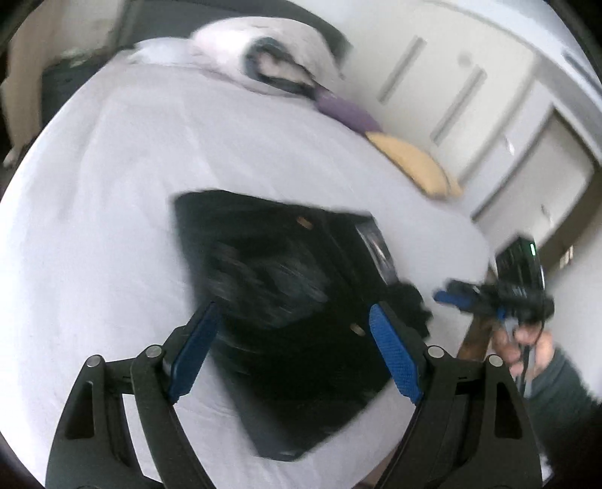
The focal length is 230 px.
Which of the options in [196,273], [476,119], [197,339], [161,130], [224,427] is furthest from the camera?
[476,119]

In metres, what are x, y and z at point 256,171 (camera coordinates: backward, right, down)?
(-0.369, -0.068, -0.121)

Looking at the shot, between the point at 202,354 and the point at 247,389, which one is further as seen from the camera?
the point at 247,389

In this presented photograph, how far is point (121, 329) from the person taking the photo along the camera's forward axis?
0.138 metres

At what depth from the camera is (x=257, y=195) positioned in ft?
1.071

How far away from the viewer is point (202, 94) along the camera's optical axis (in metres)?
0.537

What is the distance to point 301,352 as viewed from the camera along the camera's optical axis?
0.554ft

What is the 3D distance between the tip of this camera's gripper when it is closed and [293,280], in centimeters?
7.8

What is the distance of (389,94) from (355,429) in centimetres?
282.1

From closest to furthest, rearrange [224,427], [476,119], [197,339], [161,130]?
[197,339] < [224,427] < [161,130] < [476,119]

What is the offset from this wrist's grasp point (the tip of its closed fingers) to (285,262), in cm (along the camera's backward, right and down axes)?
(-8.5, -1.0, -1.8)

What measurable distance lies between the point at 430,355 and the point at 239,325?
0.135m

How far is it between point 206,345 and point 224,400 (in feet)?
0.307

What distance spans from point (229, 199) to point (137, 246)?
4.38 inches

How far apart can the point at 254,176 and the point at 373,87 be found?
267.7 cm

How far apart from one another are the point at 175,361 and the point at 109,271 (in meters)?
0.163

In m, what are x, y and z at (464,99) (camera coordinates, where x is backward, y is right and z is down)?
(-1.498, 1.655, -1.432)

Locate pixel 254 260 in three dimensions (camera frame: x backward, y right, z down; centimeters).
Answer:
(-20.3, -3.8, 1.4)

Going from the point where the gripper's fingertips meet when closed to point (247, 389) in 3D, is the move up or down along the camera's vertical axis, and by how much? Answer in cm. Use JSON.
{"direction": "down", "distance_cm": 6.6}

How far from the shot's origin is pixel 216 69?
0.818 m

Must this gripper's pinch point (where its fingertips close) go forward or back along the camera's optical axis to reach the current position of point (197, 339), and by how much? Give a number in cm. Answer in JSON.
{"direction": "back", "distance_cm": 4.8}

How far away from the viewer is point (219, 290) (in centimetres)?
17.5

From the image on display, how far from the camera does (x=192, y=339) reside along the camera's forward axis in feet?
0.256

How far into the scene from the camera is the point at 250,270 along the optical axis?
196 mm

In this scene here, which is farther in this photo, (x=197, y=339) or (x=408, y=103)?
(x=408, y=103)

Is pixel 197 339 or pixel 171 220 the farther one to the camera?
pixel 171 220

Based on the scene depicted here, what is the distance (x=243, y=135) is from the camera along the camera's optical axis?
0.444m
